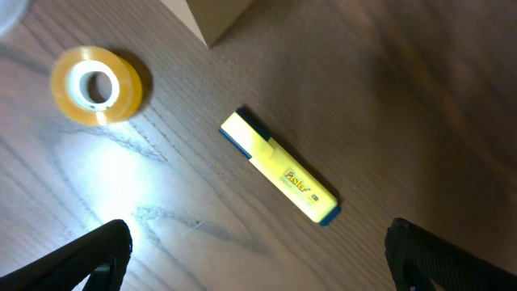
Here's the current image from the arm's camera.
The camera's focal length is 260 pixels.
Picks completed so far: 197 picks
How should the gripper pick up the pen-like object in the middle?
Close the fingers gently across its narrow sides, near the middle of its length, and lift straight up.

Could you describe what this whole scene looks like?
A dark, wood-grained surface is seen from above, with a yellow highlighter near the middle and a roll of yellowish tape toward the upper left. Part of a brown, box-like object shows at the top edge, and a bright patch of light reflects off the left side of the surface. Two dark gripper fingers poke in at the bottom corners.

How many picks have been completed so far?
So far, 197 picks have been completed.

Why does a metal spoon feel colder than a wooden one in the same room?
Metal conducts heat away from your hand faster than wood does, so it feels colder even at the same temperature.

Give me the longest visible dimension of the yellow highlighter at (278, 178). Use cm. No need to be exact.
11 cm.

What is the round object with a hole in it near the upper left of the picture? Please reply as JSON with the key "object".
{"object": "roll of tape"}

